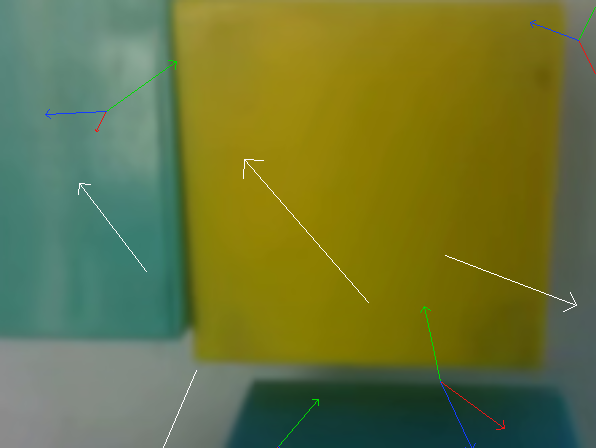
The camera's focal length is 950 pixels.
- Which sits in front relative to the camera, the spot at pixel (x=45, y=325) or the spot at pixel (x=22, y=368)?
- The spot at pixel (x=45, y=325)
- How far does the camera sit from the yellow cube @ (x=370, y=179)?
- 99mm
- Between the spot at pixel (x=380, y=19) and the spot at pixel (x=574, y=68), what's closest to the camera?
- The spot at pixel (x=380, y=19)
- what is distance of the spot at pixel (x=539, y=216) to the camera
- 99mm
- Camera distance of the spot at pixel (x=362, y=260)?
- 101mm
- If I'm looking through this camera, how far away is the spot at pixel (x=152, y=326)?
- 103mm
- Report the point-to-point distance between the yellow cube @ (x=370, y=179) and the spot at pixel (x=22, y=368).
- 73mm
